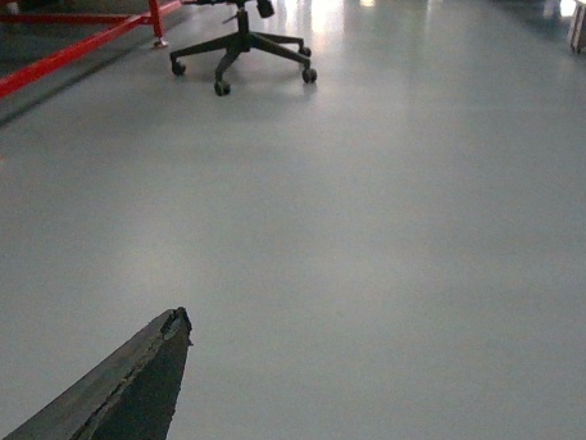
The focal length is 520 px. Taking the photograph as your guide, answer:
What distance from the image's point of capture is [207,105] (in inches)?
75.89

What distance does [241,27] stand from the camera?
2.179m

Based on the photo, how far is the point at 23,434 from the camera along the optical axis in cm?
7.4

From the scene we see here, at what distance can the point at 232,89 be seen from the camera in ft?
6.833

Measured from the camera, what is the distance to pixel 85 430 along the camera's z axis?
0.074 m

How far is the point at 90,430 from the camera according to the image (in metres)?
0.075

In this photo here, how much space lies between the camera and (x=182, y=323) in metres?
0.104

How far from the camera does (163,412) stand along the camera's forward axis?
0.308 ft

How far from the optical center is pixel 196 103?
195.9cm
